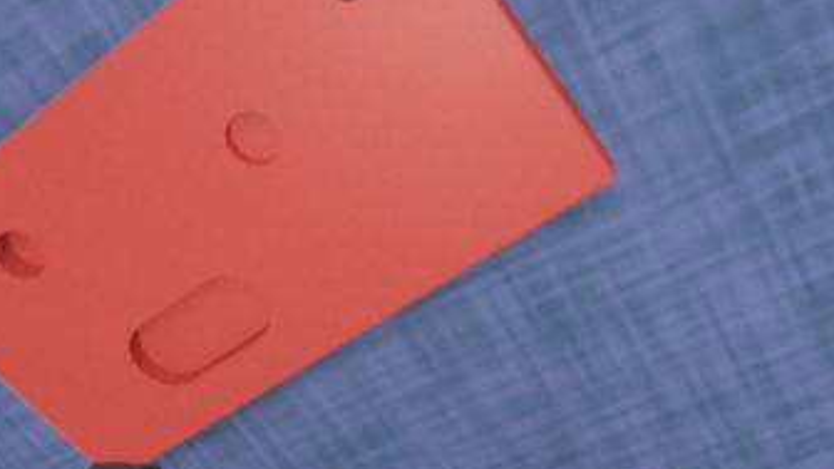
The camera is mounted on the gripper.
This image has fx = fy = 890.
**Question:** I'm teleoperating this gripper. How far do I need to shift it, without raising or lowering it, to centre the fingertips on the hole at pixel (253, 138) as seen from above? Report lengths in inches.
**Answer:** 2

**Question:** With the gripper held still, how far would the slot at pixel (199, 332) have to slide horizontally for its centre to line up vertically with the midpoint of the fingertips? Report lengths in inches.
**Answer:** 2

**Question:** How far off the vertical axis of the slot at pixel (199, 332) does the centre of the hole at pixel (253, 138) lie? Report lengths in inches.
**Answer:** 2

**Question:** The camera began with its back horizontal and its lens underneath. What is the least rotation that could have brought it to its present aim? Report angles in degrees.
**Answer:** 26

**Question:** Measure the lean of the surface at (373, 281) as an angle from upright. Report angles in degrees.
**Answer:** 90

